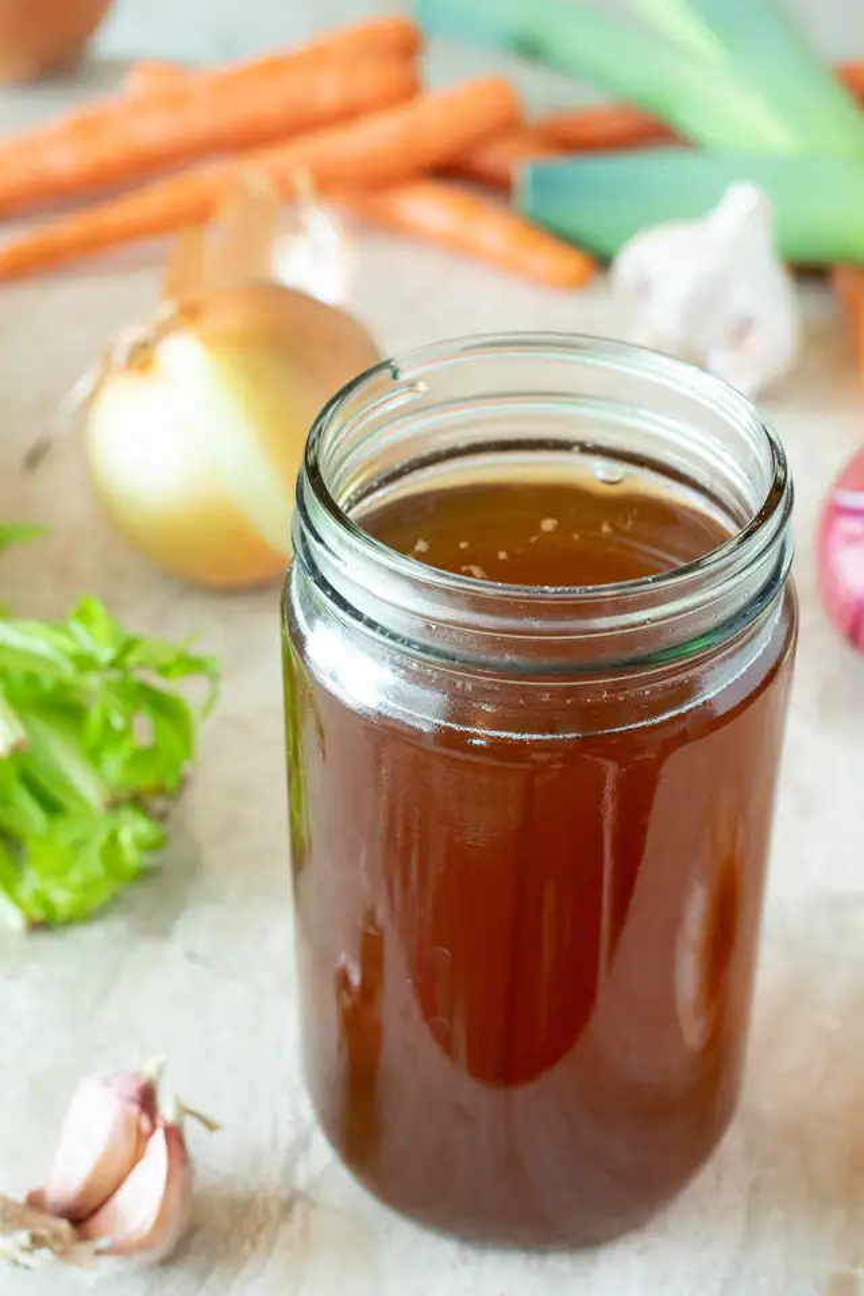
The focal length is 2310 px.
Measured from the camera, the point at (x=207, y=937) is 45.6 cm away.
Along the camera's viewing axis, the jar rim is 38.7 cm out.
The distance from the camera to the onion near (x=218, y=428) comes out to 50.2 cm.
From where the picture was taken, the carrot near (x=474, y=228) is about 65.7 cm away.
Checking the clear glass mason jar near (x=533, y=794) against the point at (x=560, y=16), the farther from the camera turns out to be the point at (x=560, y=16).
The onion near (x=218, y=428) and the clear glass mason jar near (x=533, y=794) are 17.7 cm apart.
